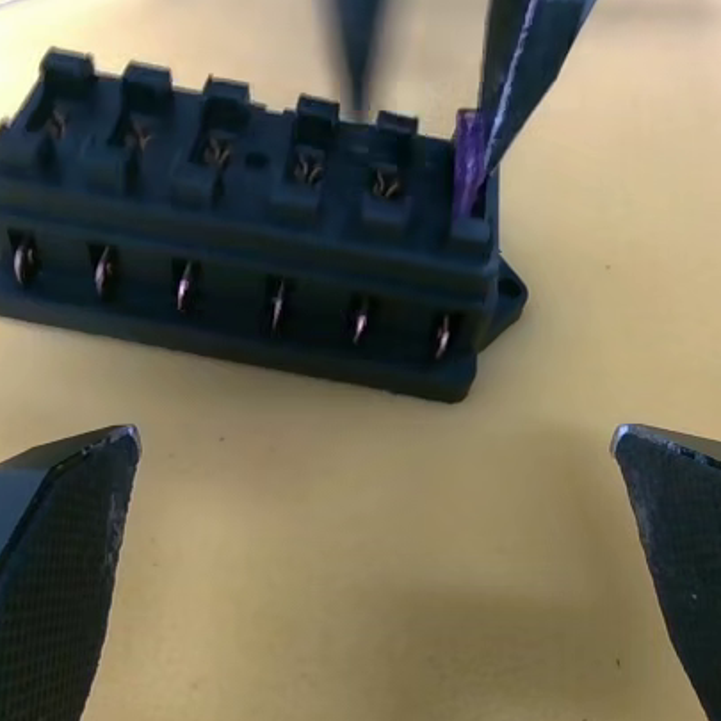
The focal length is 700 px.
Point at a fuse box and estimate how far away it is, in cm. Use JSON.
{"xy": [250, 262], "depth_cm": 11.8}
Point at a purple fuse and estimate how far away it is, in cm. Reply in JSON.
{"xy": [469, 162], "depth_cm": 11.4}
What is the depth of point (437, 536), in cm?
11.4
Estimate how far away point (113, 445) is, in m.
0.091
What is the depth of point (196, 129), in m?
0.123
